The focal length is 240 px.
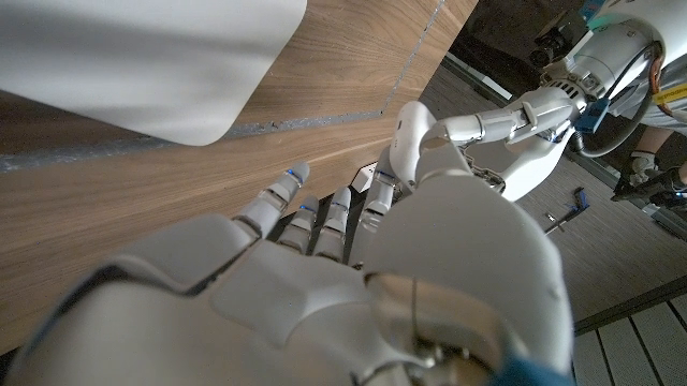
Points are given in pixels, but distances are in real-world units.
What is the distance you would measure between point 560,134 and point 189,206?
1.458 ft

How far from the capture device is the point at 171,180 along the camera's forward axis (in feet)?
0.98

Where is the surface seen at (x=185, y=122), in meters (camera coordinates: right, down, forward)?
(-0.167, -0.074, 0.244)

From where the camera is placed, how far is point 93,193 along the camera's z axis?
24.2 centimetres

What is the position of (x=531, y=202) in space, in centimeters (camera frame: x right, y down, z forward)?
(131.9, 0.5, 171.0)

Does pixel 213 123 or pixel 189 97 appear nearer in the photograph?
pixel 189 97

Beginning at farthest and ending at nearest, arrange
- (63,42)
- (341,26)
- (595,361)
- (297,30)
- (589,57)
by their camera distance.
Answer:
(595,361) → (341,26) → (297,30) → (589,57) → (63,42)

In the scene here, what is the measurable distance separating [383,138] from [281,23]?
56.6cm

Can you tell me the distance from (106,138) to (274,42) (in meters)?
0.18

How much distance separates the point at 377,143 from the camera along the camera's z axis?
2.503ft

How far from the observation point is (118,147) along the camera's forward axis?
0.23m

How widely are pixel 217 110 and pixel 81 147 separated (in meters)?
0.12

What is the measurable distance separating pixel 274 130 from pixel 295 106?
4.9 cm

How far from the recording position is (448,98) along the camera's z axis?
76.33 inches

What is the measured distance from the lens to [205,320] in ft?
0.18

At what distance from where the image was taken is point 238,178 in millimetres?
389

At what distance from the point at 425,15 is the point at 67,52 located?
54.6cm

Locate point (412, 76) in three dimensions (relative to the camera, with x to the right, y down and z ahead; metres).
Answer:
(0.174, -0.309, 0.639)

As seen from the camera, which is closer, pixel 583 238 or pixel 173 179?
pixel 173 179

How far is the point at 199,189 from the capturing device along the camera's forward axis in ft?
1.12

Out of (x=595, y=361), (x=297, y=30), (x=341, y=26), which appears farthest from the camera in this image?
(x=595, y=361)

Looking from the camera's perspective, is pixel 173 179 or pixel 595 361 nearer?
pixel 173 179

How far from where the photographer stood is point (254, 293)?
0.205 ft
